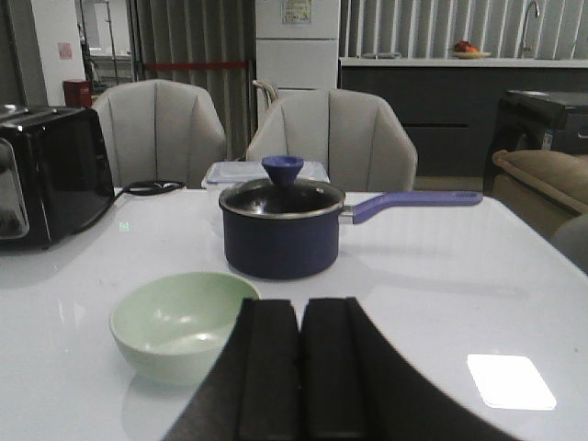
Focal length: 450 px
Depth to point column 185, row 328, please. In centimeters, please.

Point column 185, row 328 sits about 50.4 cm away.

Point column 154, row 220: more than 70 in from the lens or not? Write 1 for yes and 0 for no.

0

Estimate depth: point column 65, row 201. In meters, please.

Roughly 0.692 m.

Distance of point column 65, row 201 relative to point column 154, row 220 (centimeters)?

Roughly 15.9 cm in a straight line.

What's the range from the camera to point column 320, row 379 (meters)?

About 0.086 m from the camera.

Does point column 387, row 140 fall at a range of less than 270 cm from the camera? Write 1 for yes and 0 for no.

1

